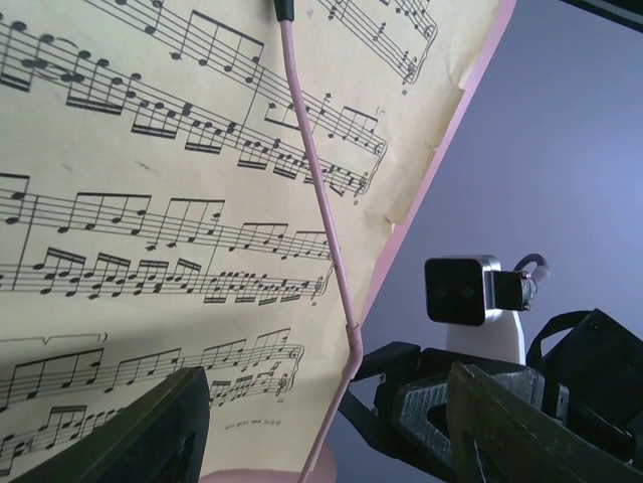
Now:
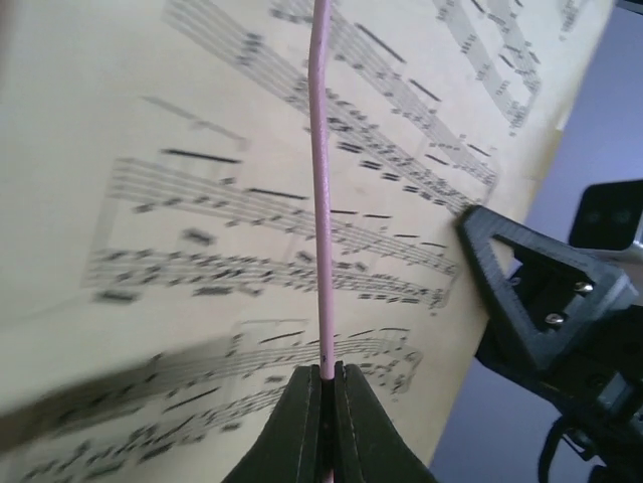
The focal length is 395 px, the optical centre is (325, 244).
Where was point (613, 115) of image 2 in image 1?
[614, 127]
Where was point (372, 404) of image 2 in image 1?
on the gripper
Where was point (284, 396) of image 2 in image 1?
on the gripper
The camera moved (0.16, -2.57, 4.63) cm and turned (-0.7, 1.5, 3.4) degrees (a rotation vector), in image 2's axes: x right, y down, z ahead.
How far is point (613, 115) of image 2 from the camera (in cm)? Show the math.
Match in image 1: (614, 127)
Lens distortion: small
With the camera's turn undone = (614, 127) rotated by (0.7, -1.5, -3.4) degrees = (592, 108)
Shift in x = 592 − 613 = -21 px
Pixels from centre = 592 − 325 = 267 px
Depth = (focal length × move right − pixels from centre × move ahead) / shift = (395 × 0.16 − 267 × 4.63) / (-21) = (63.2 − 1236.21) / (-21) = -1173.01 / (-21) = 55.9 cm
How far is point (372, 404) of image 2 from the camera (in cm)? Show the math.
Match in image 1: it moves with the camera, so can't triangulate
Depth by eye ≈ 7.1 cm
